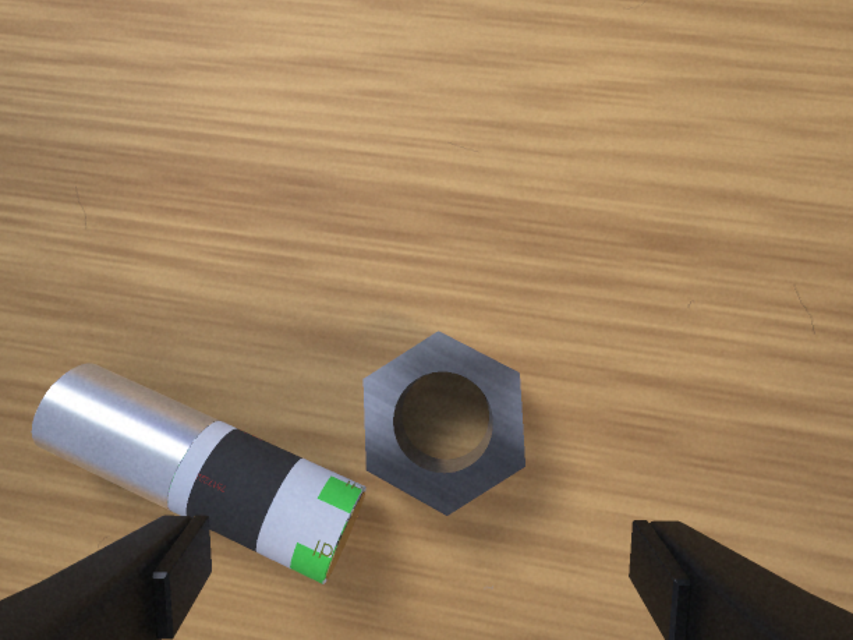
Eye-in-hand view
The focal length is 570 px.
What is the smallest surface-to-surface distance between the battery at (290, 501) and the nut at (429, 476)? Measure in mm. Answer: 5 mm.
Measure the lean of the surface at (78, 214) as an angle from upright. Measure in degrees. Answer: 90 deg.
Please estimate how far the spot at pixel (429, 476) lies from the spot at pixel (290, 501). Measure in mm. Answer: 28 mm.
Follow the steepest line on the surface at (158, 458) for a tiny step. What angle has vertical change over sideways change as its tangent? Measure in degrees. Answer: 8 deg.
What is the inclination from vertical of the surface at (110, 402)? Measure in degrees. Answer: 48 deg.
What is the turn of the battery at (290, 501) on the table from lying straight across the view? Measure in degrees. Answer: 22 deg.
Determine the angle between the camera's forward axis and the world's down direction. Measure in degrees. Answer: 6 deg.
